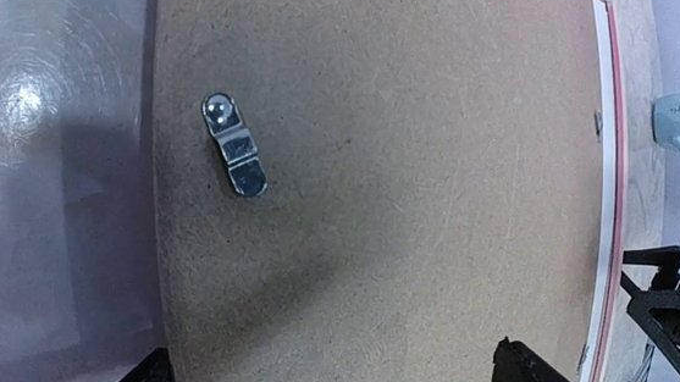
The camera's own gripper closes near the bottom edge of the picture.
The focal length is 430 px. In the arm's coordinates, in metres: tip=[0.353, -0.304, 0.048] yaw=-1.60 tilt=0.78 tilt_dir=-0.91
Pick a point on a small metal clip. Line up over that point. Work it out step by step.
Small metal clip: pixel (227, 127)
Spot straight below the gripper: (263, 326)
Error right in the image ≈ -0.009 m
Error up in the image ≈ 0.061 m
Image right, in the arm's axes = (cos(yaw), sin(yaw)) = (cos(-1.60), sin(-1.60)) = (-0.029, -1.000)
Image up, in the arm's axes = (-sin(yaw), cos(yaw)) = (1.000, -0.029)
Move = error right · image right + error up · image up = -0.009 · (-0.029, -1.000) + 0.061 · (1.000, -0.029) = (0.061, 0.007) m
New position = tip + move = (0.353, -0.304) + (0.061, 0.007) = (0.414, -0.297) m
Distance to move = √(0.061² + 0.007²) = 0.061 m
Already lined up (within 0.02 m)? 0.061 ≥ 0.02, so no
